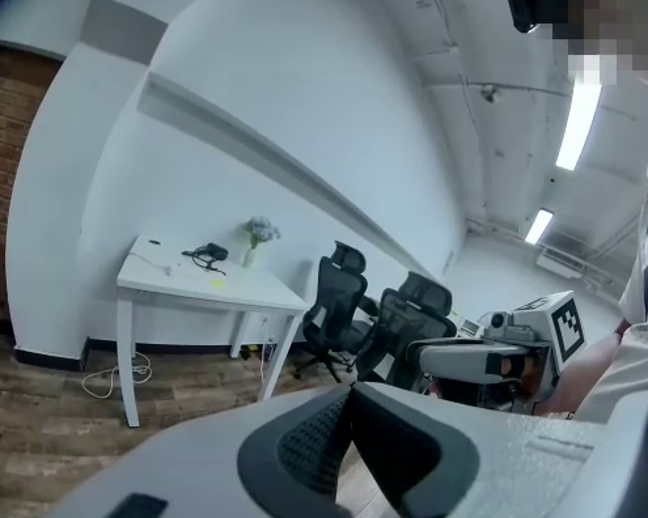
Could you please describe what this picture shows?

A wide-angle view of a room with white walls and a wood-look floor, showing a white table with a vase of flowers, black office chairs, and dark gripper fingers in the foreground.

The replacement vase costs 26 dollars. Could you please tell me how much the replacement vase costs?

26 dollars

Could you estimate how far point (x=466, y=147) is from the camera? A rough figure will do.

Around 220 cm.

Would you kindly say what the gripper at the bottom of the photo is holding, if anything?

Nothing, it appears empty.

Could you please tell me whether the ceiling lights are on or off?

They are on.

